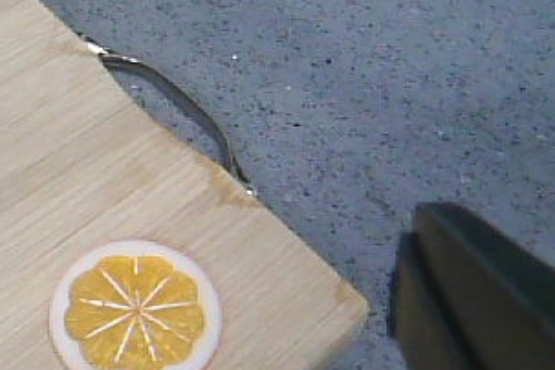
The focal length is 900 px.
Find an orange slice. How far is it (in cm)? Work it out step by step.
Position in the image: (134, 306)
Opposite edges: (50, 318), (220, 318)
Span in the image = 220 - 50 = 170 px
Real span ≈ 5.8 cm
Depth = focal length · real span / span in the image = 900 · 5.8 / 170 = 30.7 cm
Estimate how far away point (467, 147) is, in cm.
38.9
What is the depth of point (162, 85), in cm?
39.9
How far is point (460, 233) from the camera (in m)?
0.101
